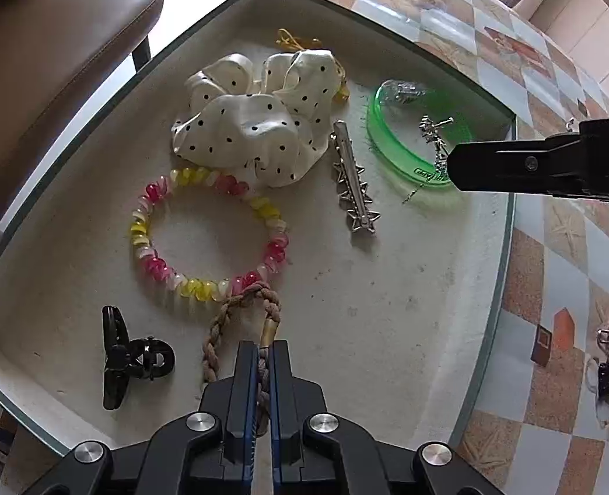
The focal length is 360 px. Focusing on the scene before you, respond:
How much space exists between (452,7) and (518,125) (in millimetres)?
181

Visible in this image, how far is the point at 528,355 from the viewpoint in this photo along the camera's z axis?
0.194m

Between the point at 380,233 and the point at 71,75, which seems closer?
the point at 380,233

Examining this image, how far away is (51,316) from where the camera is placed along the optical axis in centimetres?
13.4

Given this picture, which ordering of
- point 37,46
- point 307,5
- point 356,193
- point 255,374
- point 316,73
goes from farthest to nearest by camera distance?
point 37,46, point 307,5, point 356,193, point 316,73, point 255,374

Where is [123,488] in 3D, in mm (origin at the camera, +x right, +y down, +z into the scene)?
(-37, 52, 57)

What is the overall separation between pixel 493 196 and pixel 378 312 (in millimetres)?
115

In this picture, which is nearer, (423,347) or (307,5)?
(423,347)

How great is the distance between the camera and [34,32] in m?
0.330

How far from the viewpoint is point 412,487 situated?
6.3 cm

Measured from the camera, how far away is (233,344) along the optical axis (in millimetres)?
152

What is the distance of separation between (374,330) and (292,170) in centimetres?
8.5

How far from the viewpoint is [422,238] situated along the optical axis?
0.196 metres

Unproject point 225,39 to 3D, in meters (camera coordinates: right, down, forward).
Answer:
(-0.048, -0.137, 0.204)

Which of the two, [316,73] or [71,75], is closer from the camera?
[316,73]

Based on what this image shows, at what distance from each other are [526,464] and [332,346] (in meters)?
0.162

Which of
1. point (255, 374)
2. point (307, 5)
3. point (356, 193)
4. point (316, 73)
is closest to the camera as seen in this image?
point (255, 374)

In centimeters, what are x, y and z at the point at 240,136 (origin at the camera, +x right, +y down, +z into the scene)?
(-2.7, -4.8, 14.7)

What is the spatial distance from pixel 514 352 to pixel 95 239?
0.245 metres

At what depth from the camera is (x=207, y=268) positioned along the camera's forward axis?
159 millimetres

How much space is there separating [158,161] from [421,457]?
17.1 cm

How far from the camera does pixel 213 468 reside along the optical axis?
6.6 centimetres

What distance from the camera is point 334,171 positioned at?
7.62 inches
